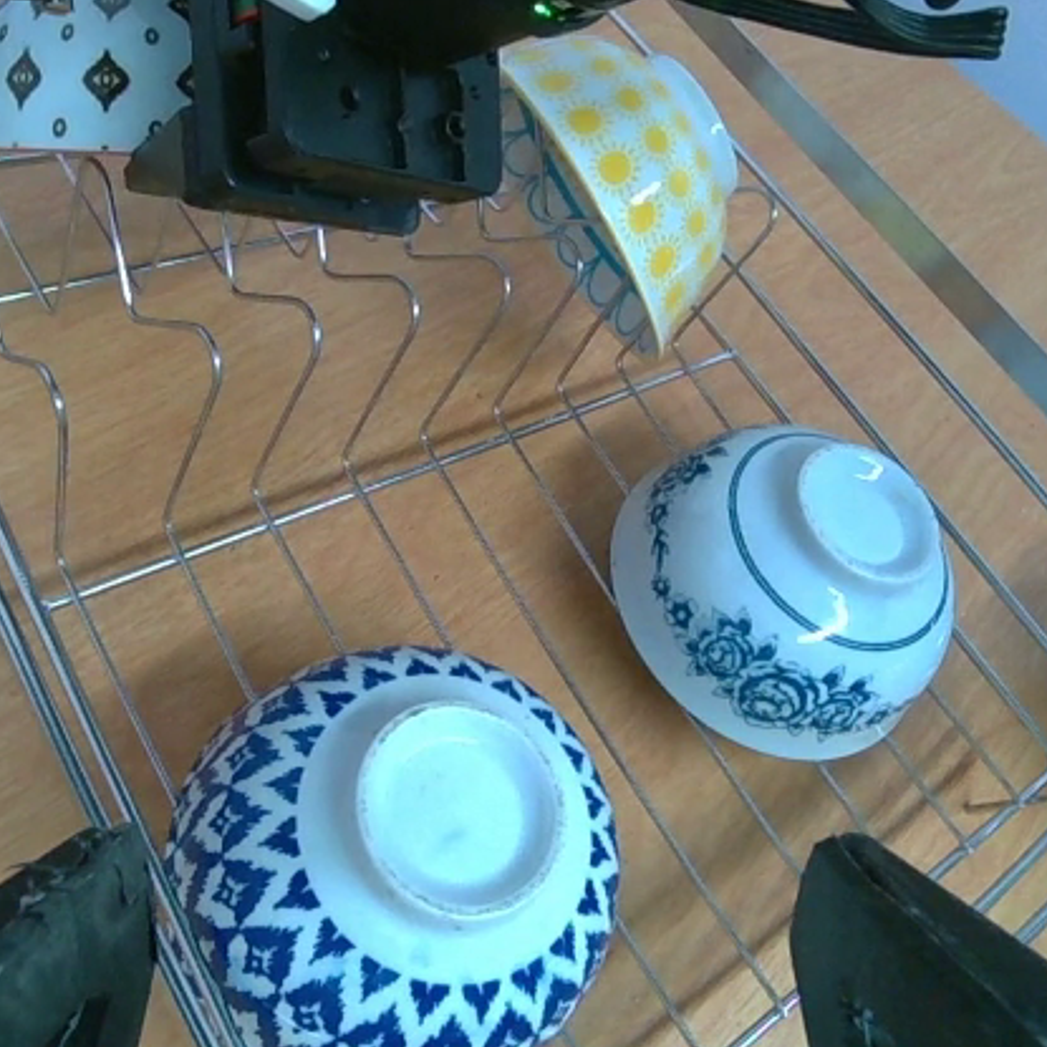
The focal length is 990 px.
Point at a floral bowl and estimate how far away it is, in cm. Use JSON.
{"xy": [785, 594], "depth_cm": 28.9}
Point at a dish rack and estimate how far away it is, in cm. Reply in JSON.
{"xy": [230, 450], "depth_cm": 34.1}
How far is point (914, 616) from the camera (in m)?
0.296
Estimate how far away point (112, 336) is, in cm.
35.1
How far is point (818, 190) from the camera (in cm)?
52.6
